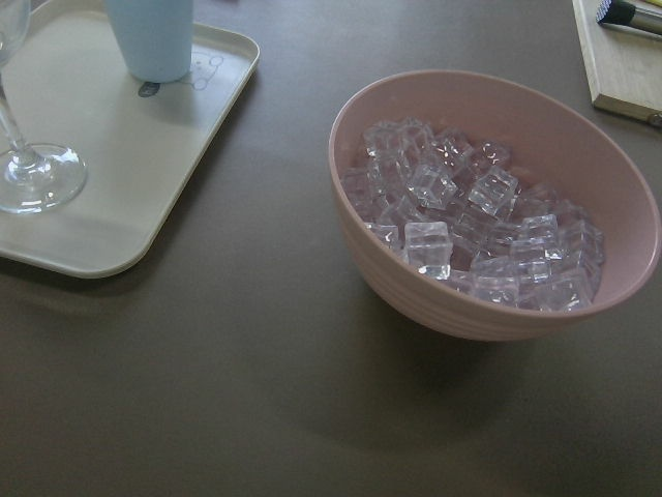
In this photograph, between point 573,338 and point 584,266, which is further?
point 573,338

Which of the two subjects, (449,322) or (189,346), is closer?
(449,322)

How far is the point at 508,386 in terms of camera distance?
30.3 centimetres

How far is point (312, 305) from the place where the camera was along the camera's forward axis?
32.5cm

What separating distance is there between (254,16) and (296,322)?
0.44m

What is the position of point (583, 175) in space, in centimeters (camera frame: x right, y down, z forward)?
(17.5, -5.3, 33.3)

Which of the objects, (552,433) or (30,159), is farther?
(30,159)

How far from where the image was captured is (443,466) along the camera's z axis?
0.27 m

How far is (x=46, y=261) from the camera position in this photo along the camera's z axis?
310 millimetres

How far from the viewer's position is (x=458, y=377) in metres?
0.30

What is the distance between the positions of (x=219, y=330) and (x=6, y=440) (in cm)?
12.2

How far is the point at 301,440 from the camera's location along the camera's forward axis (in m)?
0.27

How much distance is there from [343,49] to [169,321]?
39.8 cm

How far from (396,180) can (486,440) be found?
0.17 metres

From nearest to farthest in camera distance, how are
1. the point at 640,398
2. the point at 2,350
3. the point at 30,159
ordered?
the point at 2,350
the point at 640,398
the point at 30,159

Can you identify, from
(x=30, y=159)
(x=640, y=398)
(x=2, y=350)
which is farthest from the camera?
(x=30, y=159)

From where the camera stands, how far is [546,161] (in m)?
0.35

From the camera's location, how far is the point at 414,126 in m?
0.34

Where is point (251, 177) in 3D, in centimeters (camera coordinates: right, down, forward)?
(-6.6, -6.1, 39.9)

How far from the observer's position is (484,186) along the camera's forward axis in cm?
32.6

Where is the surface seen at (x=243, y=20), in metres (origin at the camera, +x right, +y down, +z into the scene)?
(-0.105, -0.277, 0.576)

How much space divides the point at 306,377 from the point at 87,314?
0.467 ft

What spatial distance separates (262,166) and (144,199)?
0.10m
